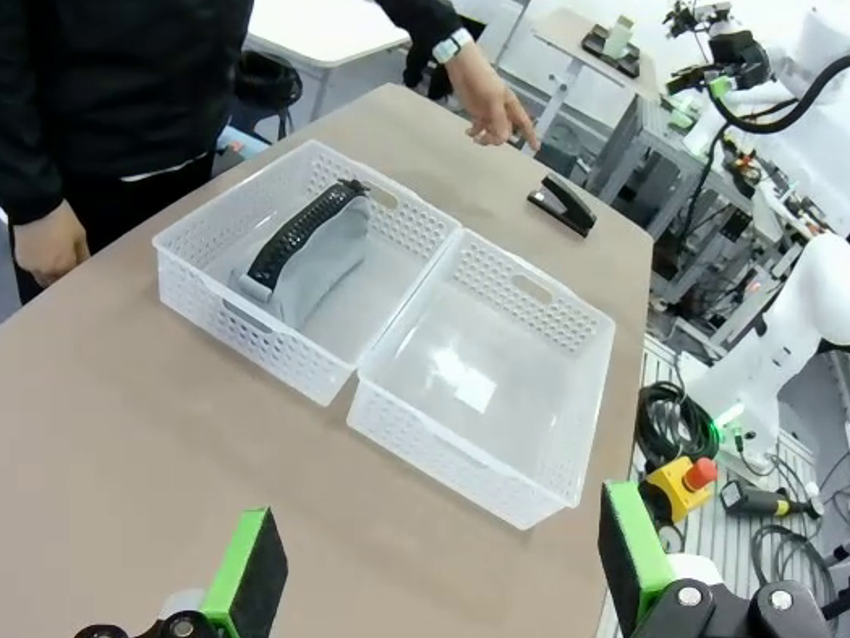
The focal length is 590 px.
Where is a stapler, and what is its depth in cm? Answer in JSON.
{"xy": [554, 198], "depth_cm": 95.0}
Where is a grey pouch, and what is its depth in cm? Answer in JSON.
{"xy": [295, 266], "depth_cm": 52.8}
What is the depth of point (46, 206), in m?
0.525
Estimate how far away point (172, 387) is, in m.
0.481
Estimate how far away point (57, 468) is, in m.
0.395
